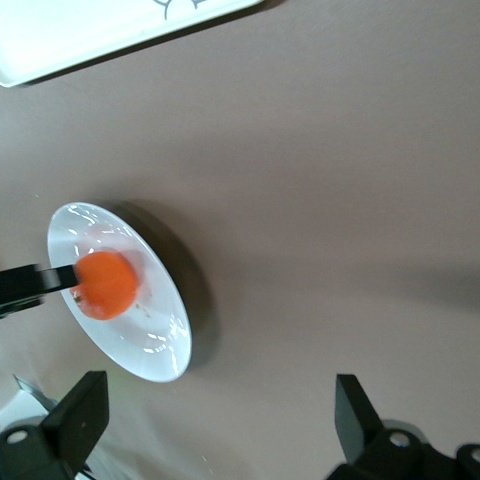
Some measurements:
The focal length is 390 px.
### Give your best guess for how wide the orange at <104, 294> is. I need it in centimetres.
It's about 6.4 centimetres across.

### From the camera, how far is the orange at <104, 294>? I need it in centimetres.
39.3 centimetres or so.

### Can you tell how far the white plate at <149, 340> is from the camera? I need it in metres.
Its depth is about 0.456 metres.

